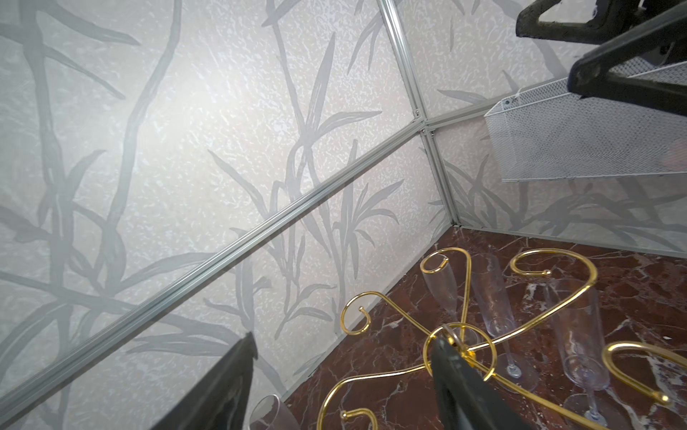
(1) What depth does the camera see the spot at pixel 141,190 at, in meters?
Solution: 0.49
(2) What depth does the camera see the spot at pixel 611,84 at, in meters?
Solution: 0.13
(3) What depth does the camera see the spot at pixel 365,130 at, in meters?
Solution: 0.76
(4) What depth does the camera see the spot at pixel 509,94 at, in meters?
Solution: 0.63
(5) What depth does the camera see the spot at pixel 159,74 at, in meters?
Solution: 0.49
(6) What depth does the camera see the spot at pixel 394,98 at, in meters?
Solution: 0.80
